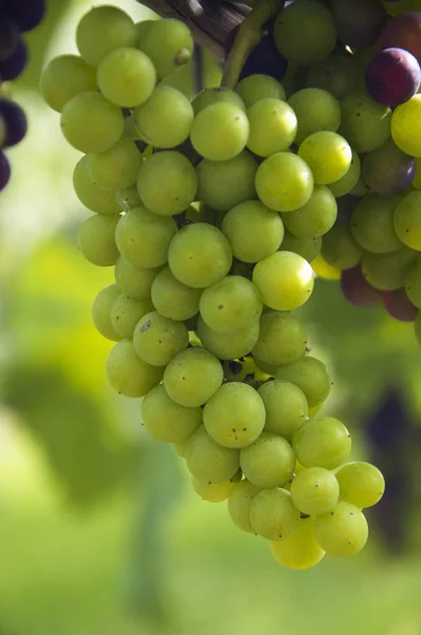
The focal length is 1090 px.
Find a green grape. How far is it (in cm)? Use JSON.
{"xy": [234, 415], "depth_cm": 26.8}
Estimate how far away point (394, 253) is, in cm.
31.8
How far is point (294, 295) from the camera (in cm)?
27.0
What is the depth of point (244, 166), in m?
0.273
